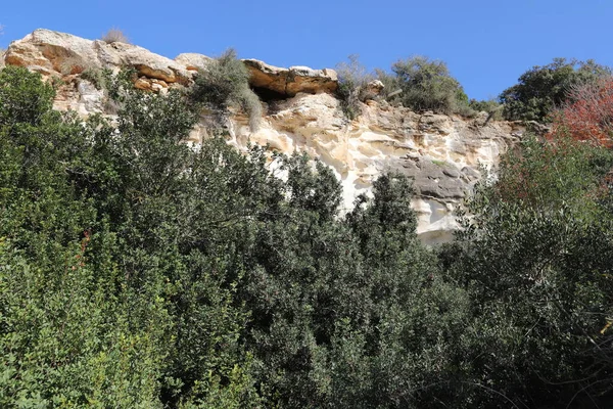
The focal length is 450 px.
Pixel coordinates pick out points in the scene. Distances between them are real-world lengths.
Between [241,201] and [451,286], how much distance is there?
16.6ft

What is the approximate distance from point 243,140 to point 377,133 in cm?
560

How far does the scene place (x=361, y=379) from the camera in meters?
6.28

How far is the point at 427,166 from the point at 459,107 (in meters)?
4.48

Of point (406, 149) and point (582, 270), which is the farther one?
point (406, 149)

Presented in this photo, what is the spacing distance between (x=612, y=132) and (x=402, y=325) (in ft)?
24.5

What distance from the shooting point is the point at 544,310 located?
5.76 m

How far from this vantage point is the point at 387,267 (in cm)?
999

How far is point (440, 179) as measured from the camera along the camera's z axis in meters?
17.1

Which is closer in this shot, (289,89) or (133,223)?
(133,223)

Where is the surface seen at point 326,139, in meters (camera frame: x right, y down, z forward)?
(0.75, -2.43, 16.97)

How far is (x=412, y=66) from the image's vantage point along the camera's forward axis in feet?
69.8

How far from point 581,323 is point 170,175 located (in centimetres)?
782

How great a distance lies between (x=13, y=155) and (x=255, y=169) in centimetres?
492

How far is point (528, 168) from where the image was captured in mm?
10852

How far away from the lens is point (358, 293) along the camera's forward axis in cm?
859

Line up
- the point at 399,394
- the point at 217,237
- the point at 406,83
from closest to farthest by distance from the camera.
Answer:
1. the point at 399,394
2. the point at 217,237
3. the point at 406,83

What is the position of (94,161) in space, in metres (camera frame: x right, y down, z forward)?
(-4.47, -0.92, 9.55)

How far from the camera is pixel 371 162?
1739 cm

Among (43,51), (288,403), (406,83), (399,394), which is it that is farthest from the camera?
(406,83)

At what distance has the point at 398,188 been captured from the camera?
12.7 m

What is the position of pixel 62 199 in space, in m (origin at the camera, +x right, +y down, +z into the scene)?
(-4.44, -0.08, 8.25)

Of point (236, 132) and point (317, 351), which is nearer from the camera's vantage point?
point (317, 351)
